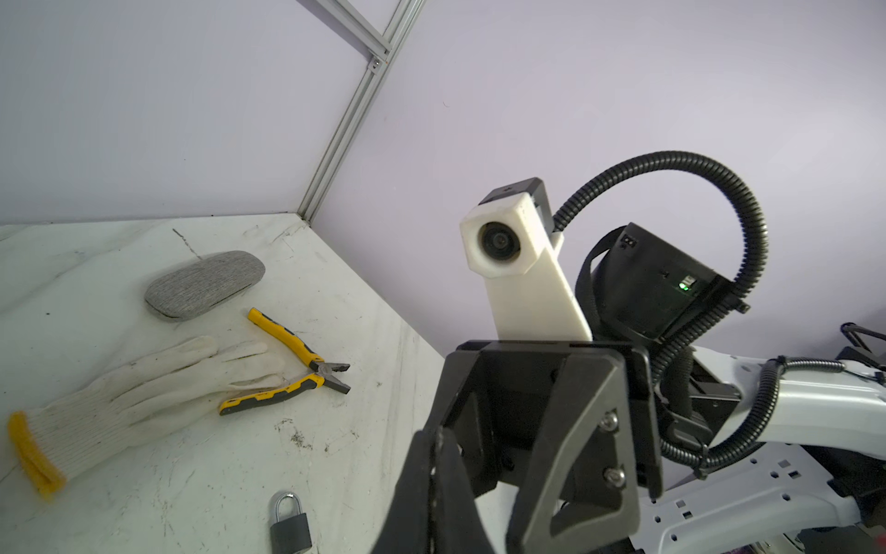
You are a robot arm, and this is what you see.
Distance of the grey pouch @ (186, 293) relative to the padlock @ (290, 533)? 27.5 centimeters
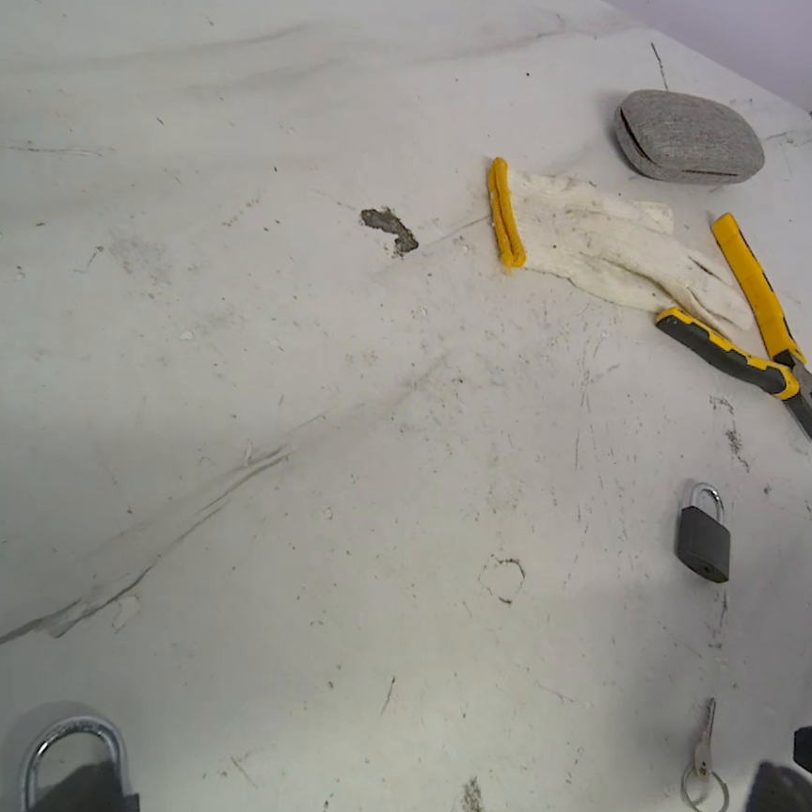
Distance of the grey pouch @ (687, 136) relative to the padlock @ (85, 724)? 47.5 centimeters
